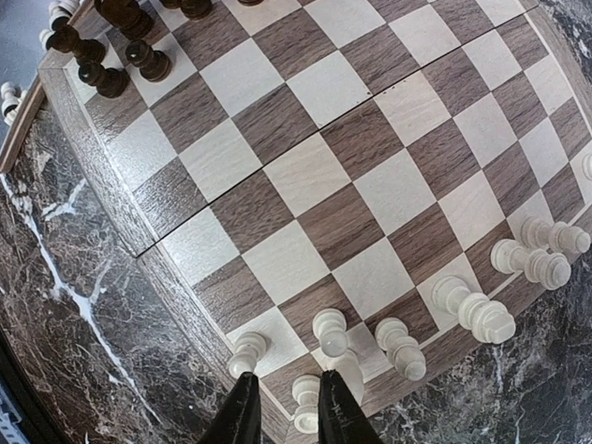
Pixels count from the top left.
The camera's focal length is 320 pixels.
what is distance of the spot at pixel (318, 177) to the camera
14.4 cm
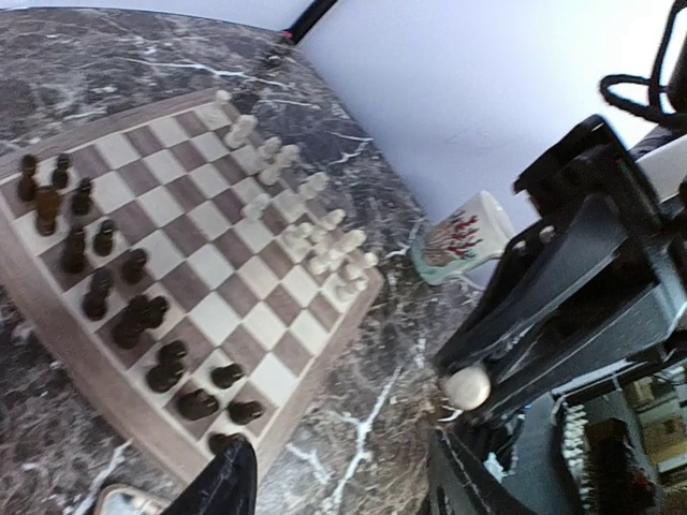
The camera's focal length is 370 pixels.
what is distance of the spot at pixel (436, 197) to the camera
70.6 cm
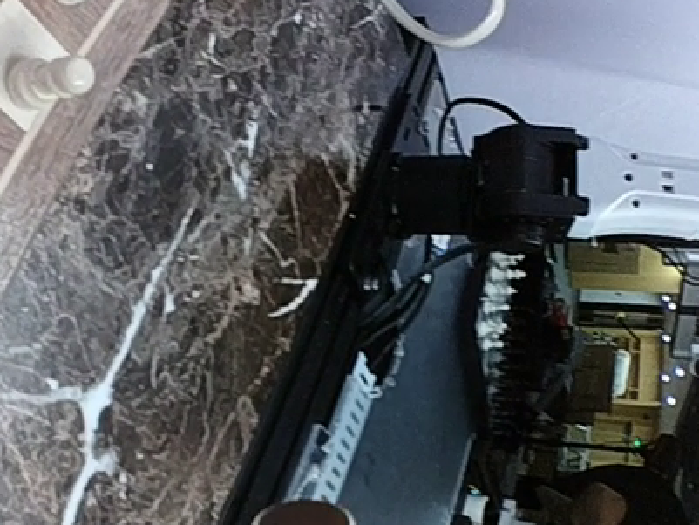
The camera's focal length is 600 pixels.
what is distance of the spot at pixel (497, 314) to the camera
74.8 cm
